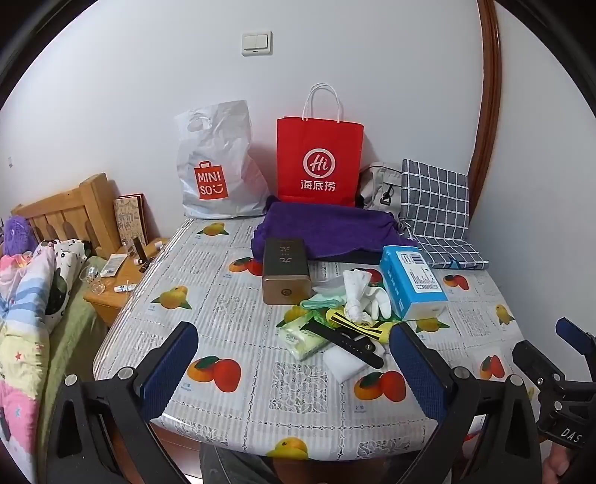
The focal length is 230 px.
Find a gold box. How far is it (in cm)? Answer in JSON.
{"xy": [283, 271], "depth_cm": 38.0}
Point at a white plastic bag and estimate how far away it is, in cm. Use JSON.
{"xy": [216, 167], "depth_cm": 49.8}
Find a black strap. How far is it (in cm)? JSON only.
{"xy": [350, 341], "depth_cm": 30.9}
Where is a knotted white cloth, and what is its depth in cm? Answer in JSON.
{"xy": [353, 294], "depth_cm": 32.6}
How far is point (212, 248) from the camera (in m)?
0.523
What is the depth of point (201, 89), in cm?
52.7
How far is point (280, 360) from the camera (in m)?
0.319
